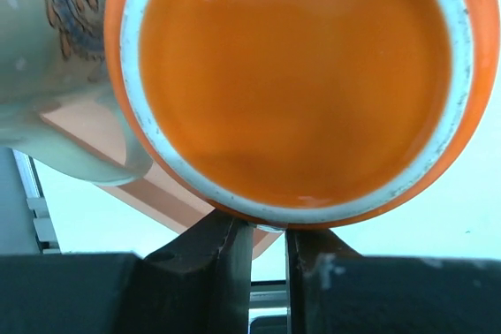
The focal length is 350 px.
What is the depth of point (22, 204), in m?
0.268
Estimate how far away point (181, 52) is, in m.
0.078
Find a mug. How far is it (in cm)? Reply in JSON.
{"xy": [303, 76], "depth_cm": 7.7}
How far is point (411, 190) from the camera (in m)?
0.082
